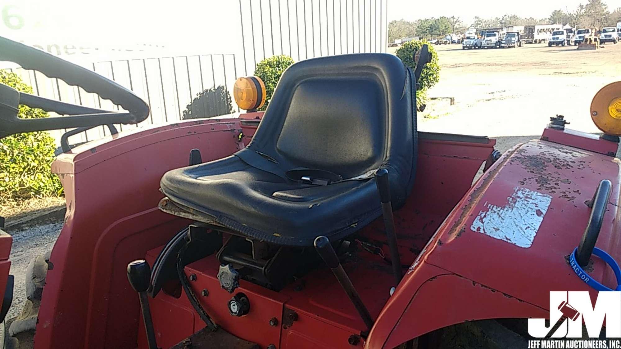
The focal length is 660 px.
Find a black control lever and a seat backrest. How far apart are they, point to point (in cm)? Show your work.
Black control lever: at (388, 221), depth ≈ 122.7 cm
Seat backrest: at (342, 118), depth ≈ 163.5 cm
Offset in the image plane ≈ 23.7 cm
Depth offset = 163.5 − 122.7 = 40.8 cm
Total distance = √(offset in the image plane² + depth offset²) = √(23.7² + 40.8²) = 47.2 cm
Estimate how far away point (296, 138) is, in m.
1.711
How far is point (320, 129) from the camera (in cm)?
167.1
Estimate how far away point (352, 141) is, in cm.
161.0
